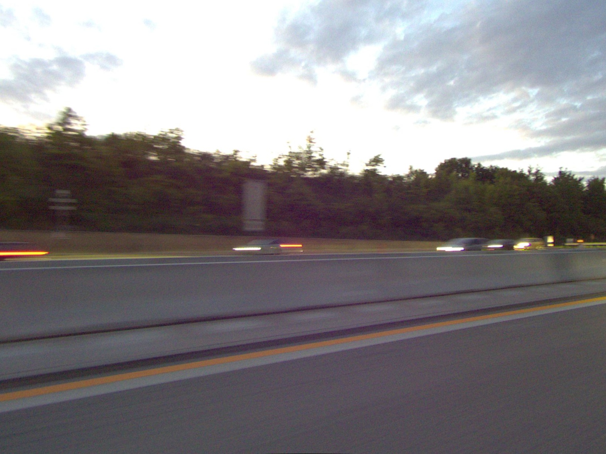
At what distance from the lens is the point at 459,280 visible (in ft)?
28.1

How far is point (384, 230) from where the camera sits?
152 ft

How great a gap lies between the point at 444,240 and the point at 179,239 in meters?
34.4

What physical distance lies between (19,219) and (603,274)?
35157 mm

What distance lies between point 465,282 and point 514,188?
58694mm

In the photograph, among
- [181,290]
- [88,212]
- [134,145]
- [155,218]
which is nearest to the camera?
[181,290]

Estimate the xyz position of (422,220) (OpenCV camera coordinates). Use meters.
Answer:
(15.76, -0.84, 48.97)

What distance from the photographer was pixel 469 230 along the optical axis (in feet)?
176

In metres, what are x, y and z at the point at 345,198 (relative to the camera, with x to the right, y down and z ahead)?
(5.59, -3.59, 49.23)

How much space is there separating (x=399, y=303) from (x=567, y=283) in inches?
250

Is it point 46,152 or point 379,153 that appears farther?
point 379,153

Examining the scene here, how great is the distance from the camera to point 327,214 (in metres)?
42.9

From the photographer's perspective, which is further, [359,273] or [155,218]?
[155,218]

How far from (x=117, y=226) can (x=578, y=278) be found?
3197 cm

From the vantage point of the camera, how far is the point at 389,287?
7471mm

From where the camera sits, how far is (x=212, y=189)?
4268 cm

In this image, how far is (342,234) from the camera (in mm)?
42414

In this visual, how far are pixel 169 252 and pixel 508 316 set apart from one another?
28751mm

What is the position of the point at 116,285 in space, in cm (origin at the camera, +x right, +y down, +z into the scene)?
(-255, 77, 515)

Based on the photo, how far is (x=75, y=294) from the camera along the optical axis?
4.88 meters

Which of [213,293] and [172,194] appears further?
[172,194]

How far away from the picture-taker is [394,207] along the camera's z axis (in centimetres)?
4928

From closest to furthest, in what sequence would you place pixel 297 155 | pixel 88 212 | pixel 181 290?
pixel 181 290, pixel 88 212, pixel 297 155
